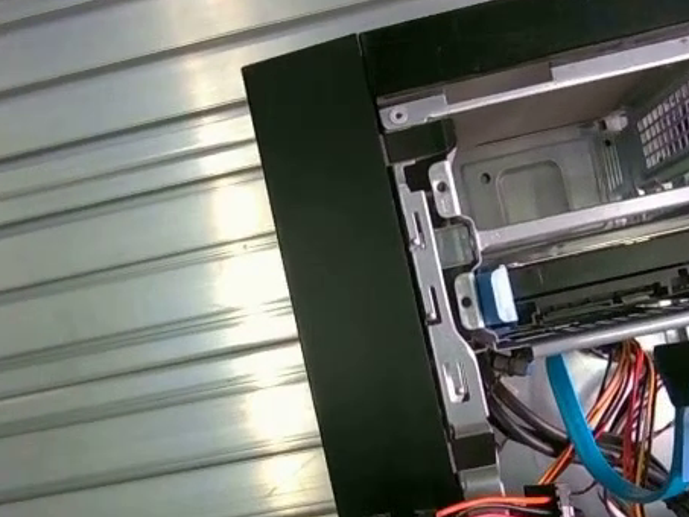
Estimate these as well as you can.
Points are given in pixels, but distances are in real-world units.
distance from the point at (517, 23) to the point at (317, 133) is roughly 65 millimetres
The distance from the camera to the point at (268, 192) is 180 millimetres.
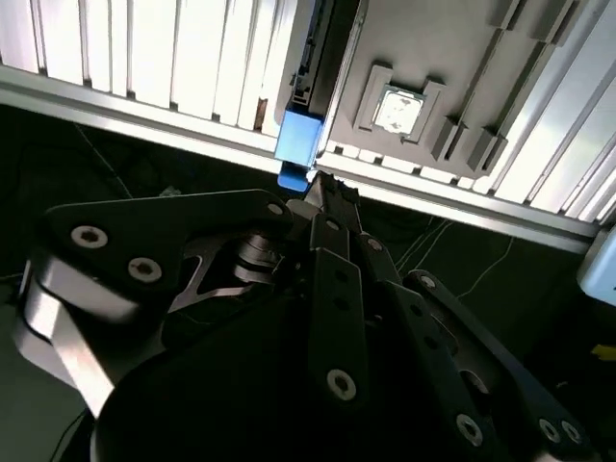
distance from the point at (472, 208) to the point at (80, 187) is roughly 1381 millimetres
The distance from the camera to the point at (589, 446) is 83 millimetres.
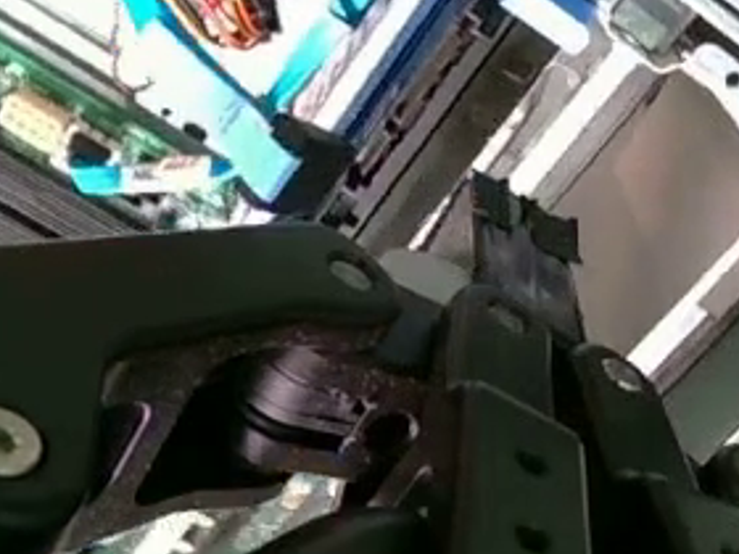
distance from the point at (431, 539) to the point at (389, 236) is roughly 137 millimetres
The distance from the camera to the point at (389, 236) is 221 millimetres.
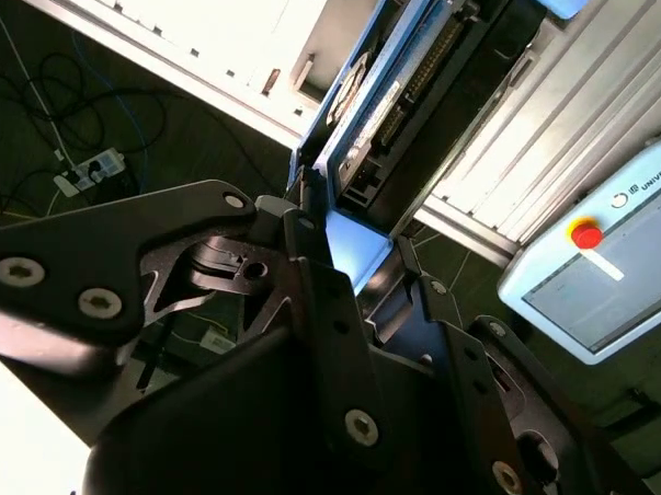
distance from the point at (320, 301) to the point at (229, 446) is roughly 34 millimetres
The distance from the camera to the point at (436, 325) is 103 millimetres.
